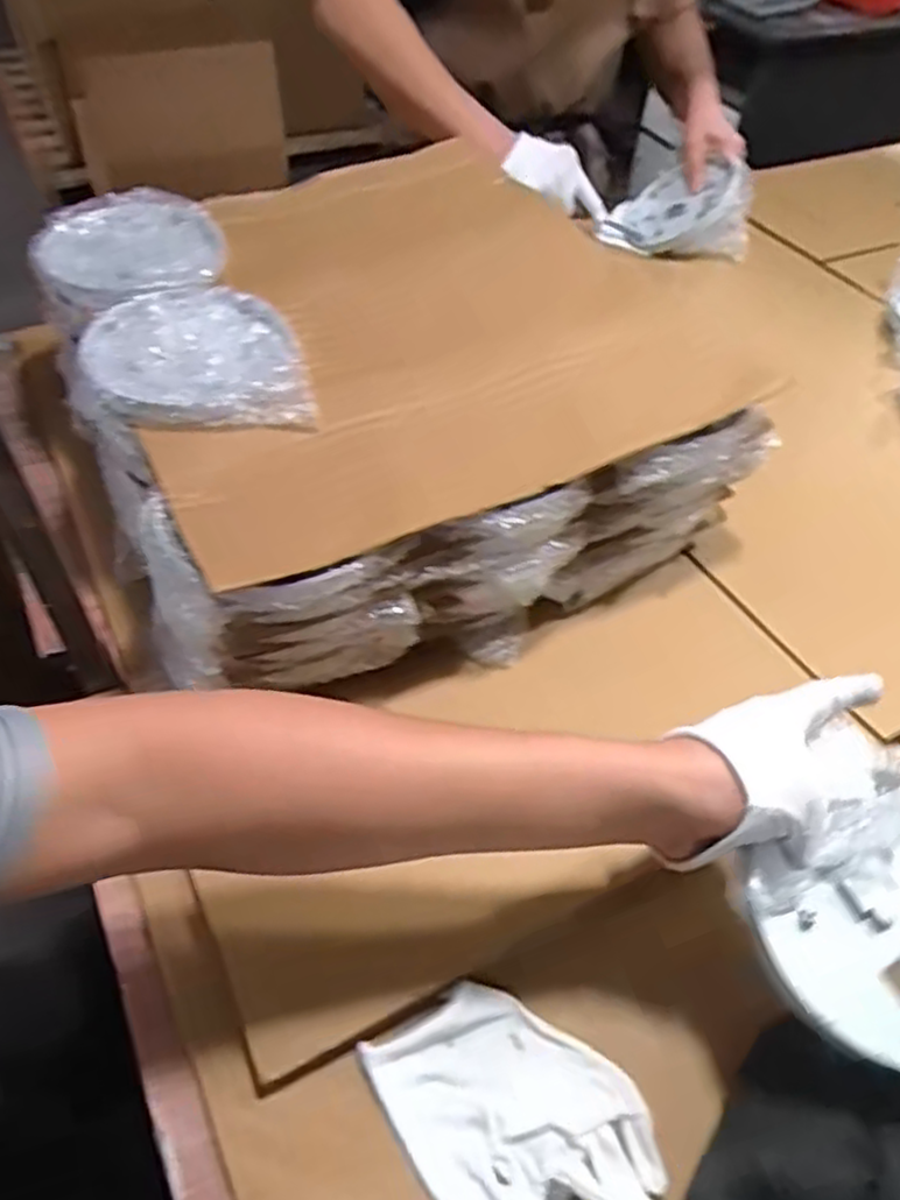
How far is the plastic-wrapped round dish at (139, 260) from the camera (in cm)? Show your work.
Endpoints: (39, 288), (212, 218)
Actual size ~ 14.6 cm
Size in the image = sqrt((212 - 39)**2 + (288 - 218)**2) = 187 px
Focal length ~ 810 px
Distance = focal length * actual size / size in the image = 810 * 14.6 / 187 = 63.2 cm
